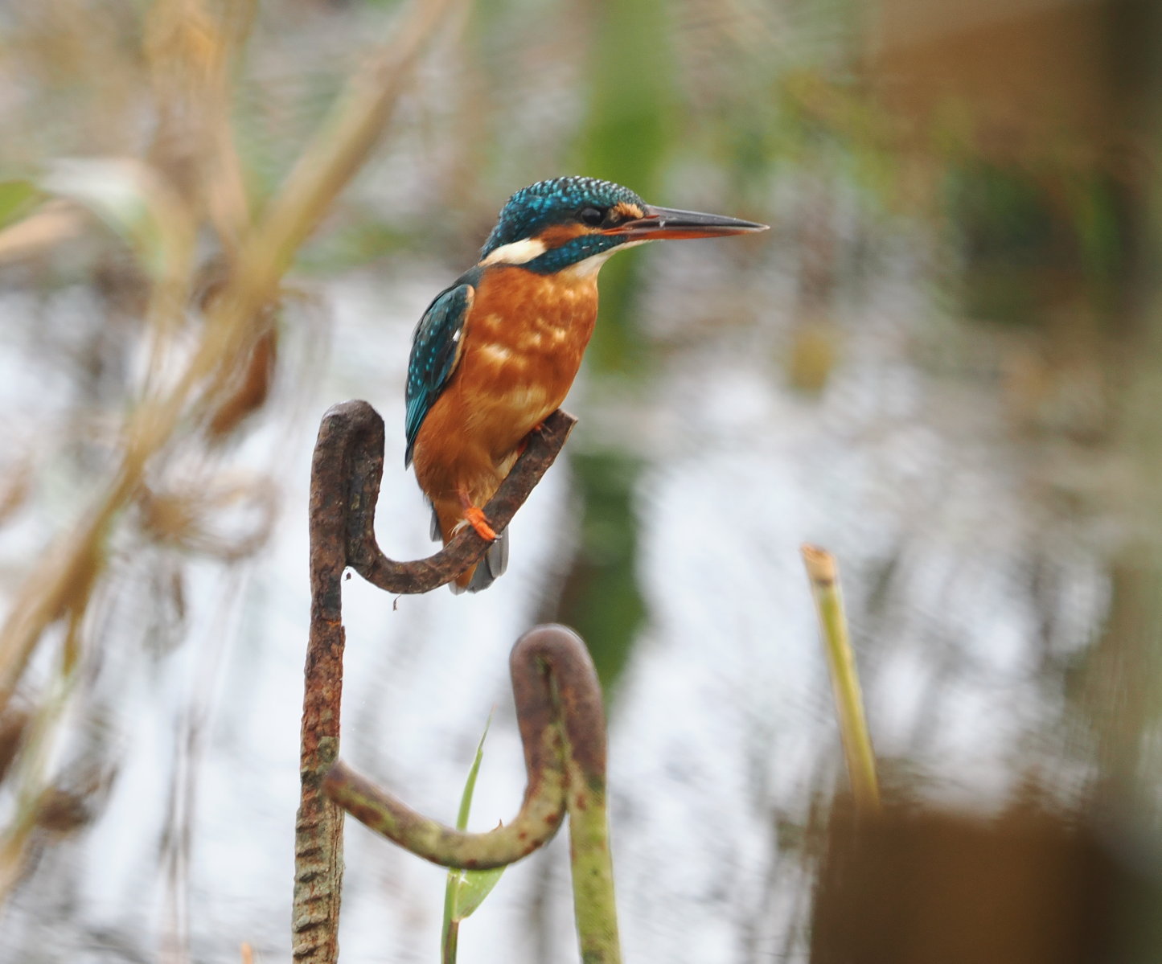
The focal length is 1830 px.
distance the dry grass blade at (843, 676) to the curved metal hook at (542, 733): 8.8 centimetres
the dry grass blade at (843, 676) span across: 0.7 centimetres
